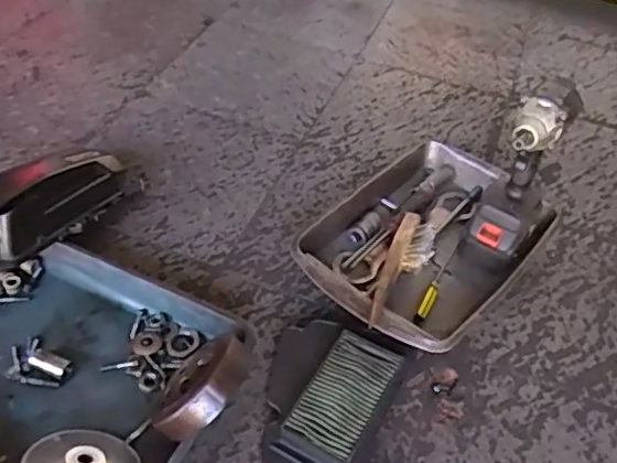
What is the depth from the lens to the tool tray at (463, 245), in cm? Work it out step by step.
Edges: (539, 151), (376, 330)
Real size across the view ≈ 32.8 cm
Size in pixels = √((539 - 376)² + (330 - 151)²) = 242 px
Focal length ≈ 660 px
Depth = focal length · real size / size in pixels = 660 · 32.8 / 242 = 89.5 cm
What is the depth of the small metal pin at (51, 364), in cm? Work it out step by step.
Edges: (32, 355), (68, 372)
Real size across the view ≈ 4.4 cm
Size in pixels = √((68 - 32)² + (372 - 355)²) = 40 px
Depth = focal length · real size / size in pixels = 660 · 4.4 / 40 = 72.6 cm
